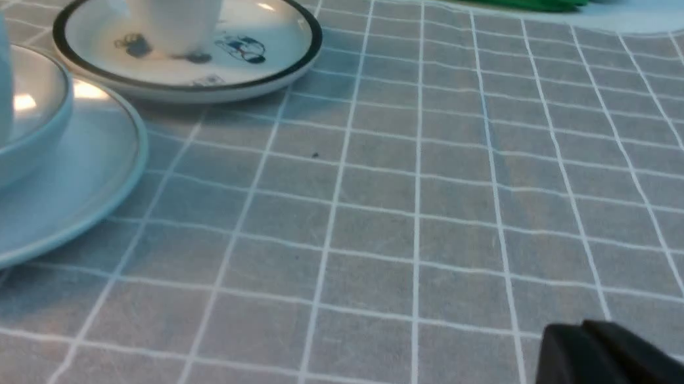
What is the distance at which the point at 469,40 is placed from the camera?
534 mm

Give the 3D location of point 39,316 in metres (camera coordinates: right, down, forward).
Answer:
(-0.132, 0.055, 0.265)

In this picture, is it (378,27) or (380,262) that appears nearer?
(380,262)

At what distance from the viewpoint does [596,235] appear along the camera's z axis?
34.3cm

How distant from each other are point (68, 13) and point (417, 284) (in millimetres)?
327

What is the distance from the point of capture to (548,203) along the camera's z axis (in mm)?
362

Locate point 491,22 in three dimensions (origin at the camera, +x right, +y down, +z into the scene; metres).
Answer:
(0.142, -0.161, 0.568)

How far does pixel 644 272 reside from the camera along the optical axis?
12.72 inches

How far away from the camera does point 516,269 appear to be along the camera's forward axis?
1.034 ft

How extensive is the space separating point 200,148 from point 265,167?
0.141ft

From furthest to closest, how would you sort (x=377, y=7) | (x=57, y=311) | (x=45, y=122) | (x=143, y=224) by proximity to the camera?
(x=377, y=7) → (x=143, y=224) → (x=45, y=122) → (x=57, y=311)

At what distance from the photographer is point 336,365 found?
25.9 centimetres

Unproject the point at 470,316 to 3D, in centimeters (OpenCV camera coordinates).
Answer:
(6.3, 6.1, 28.7)

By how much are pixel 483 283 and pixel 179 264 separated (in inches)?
6.06

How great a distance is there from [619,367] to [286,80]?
34.5 cm

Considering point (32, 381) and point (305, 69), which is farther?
point (305, 69)

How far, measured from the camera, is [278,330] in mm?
271

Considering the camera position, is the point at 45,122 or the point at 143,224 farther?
the point at 143,224

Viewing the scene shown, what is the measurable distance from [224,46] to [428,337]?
0.292 metres

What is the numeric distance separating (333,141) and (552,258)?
0.156 metres

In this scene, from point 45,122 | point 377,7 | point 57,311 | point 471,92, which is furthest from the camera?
point 377,7

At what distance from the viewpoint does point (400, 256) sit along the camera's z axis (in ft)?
1.031

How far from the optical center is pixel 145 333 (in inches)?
10.36
